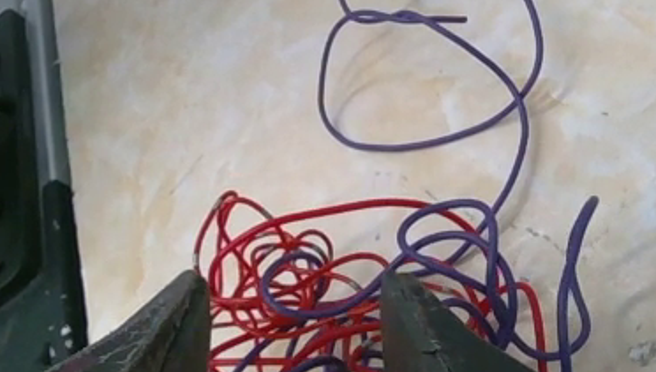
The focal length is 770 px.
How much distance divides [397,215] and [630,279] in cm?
7.0

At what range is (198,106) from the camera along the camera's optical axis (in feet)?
1.01

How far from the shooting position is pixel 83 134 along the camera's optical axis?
34.9 centimetres

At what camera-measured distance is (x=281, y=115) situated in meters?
0.28

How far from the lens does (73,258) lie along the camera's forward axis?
0.31 meters

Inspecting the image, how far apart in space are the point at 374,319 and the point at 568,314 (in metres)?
0.05

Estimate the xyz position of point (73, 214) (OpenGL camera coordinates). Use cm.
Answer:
(-11.1, -1.2, -33.1)

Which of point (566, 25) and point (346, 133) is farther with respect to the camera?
point (346, 133)

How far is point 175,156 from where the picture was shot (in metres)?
0.30

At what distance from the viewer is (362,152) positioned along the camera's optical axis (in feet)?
0.80

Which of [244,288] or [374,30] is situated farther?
[374,30]

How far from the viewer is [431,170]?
0.741 feet

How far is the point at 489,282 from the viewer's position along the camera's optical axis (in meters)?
0.19

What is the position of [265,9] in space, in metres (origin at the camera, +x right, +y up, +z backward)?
(-0.026, 0.072, -0.310)

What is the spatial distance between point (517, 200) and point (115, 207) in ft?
0.57

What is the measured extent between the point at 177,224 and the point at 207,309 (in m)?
0.14

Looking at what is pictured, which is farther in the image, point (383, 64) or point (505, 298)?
point (383, 64)

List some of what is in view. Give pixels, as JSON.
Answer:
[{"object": "wires", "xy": [313, 371]}]
